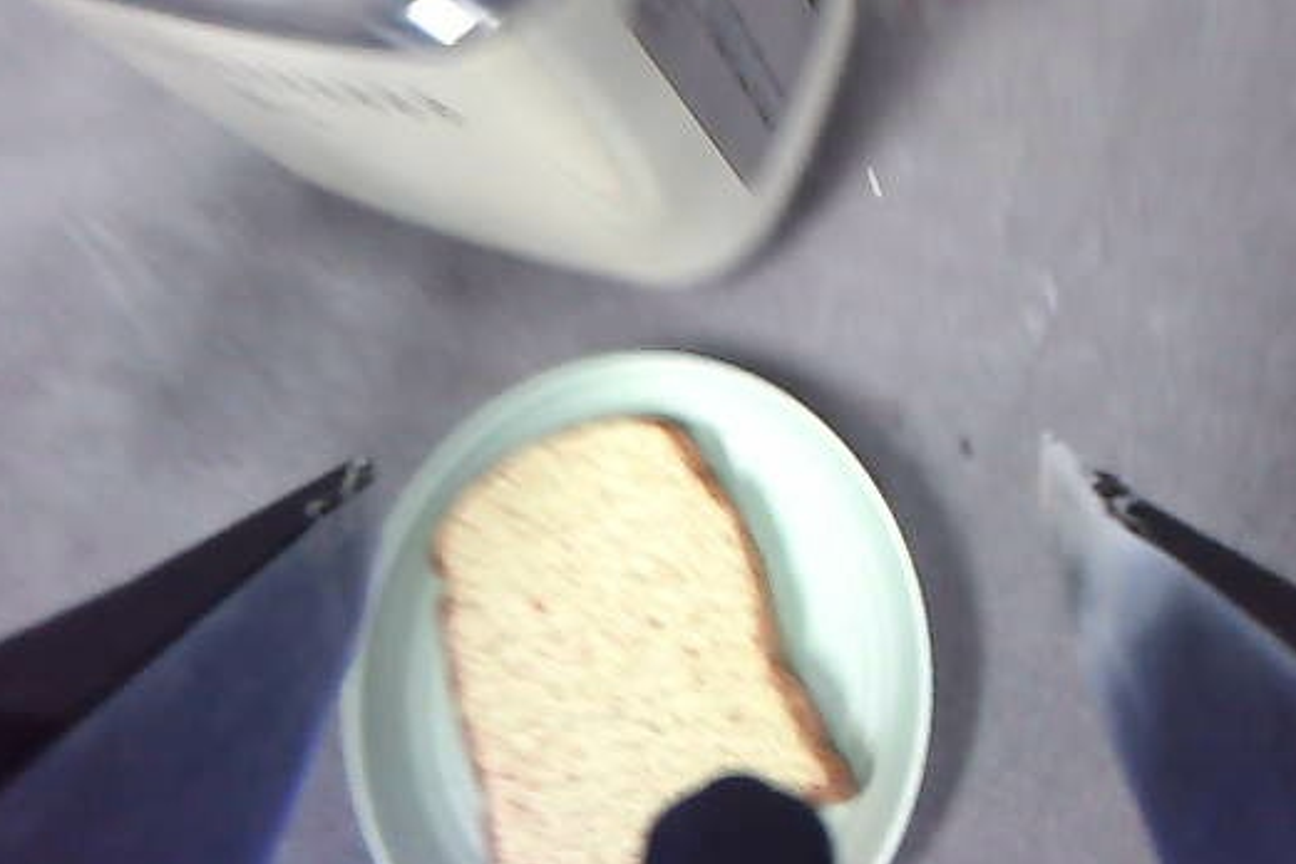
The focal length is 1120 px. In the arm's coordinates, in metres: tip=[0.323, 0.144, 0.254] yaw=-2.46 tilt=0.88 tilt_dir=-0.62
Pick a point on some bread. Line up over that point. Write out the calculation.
Bread: pixel (604, 651)
Going straight down, the gripper lands at: (959, 705)
Offset right in the picture ≈ -0.109 m
Offset up in the picture ≈ 0.016 m
Picture right, in the arm's axes = (cos(yaw), sin(yaw)) = (cos(-2.46), sin(-2.46)) = (-0.777, -0.630)
Picture up, in the arm's axes = (-sin(yaw), cos(yaw)) = (0.630, -0.777)
Move = offset right × picture right + offset up × picture up = -0.109 × (-0.777, -0.630) + 0.016 × (0.630, -0.777) = (0.095, 0.056) m
Target = tip + move = (0.323, 0.144) + (0.095, 0.056) = (0.418, 0.200) m
Distance to move = √(0.095² + 0.056²) = 0.110 m
Already lined up (within 0.02 m)? 0.110 ≥ 0.02, so no
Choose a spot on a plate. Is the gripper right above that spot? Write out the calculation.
Plate: pixel (865, 549)
Going straight down, the gripper lands at: (959, 705)
Offset right in the picture ≈ -0.024 m
Offset up in the picture ≈ 0.045 m
Picture right, in the arm's axes = (cos(yaw), sin(yaw)) = (cos(-2.46), sin(-2.46)) = (-0.777, -0.630)
Picture up, in the arm's axes = (-sin(yaw), cos(yaw)) = (0.630, -0.777)
Move = offset right × picture right + offset up × picture up = -0.024 × (-0.777, -0.630) + 0.045 × (0.630, -0.777) = (0.047, -0.020) m
Target = tip + move = (0.323, 0.144) + (0.047, -0.020) = (0.370, 0.124) m
Distance to move = √(0.047² + (-0.020)²) = 0.051 m
Lined up (within 0.02 m)? 0.051 ≥ 0.02, so no
